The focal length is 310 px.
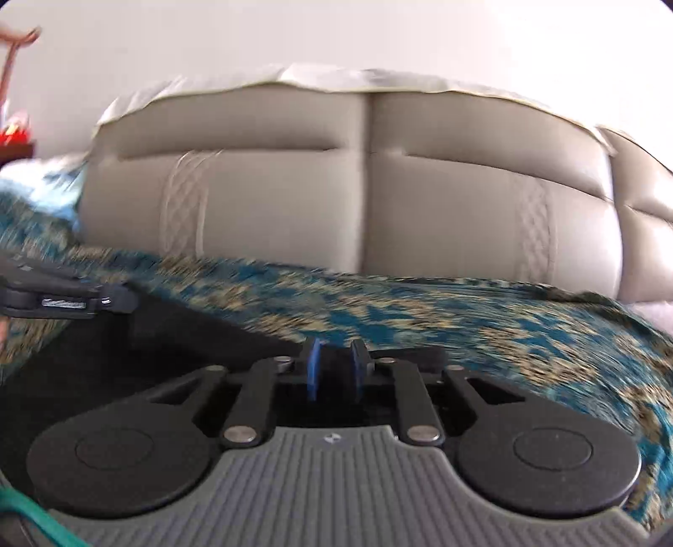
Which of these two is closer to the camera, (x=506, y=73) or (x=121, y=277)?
(x=121, y=277)

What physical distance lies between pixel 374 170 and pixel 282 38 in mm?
400

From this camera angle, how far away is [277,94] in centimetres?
56.0

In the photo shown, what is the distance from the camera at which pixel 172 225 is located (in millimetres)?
530

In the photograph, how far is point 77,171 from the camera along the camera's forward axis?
0.626 meters

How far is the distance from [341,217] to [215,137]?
310mm

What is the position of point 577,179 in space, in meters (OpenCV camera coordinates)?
(0.563, -0.203, 0.538)

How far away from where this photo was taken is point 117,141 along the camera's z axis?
0.581 metres

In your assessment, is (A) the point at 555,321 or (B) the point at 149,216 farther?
(B) the point at 149,216

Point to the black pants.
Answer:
(189, 336)

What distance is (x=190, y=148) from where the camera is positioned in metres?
0.576

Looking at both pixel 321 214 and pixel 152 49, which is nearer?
pixel 321 214

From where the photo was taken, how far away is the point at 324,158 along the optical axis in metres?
0.563

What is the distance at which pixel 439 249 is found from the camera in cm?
52.6

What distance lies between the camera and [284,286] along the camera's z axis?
0.440m

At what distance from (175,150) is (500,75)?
2.510 ft

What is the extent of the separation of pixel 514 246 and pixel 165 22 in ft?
3.582

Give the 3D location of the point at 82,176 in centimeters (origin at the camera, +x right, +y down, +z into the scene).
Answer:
(-65.7, -24.1, 60.4)
